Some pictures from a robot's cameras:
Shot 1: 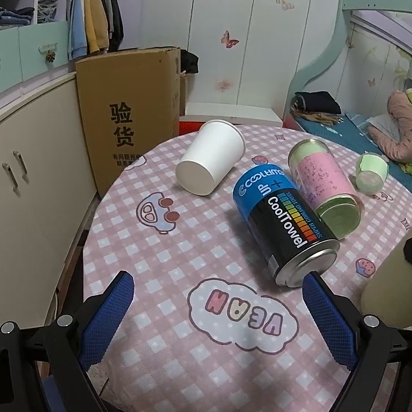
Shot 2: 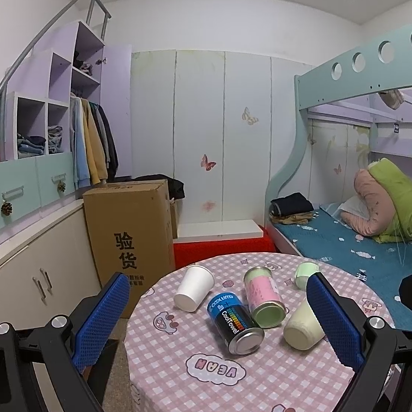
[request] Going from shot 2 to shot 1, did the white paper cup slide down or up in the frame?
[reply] up
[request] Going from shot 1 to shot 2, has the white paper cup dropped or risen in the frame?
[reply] dropped
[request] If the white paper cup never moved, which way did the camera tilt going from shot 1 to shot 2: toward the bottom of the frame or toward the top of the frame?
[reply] toward the top of the frame
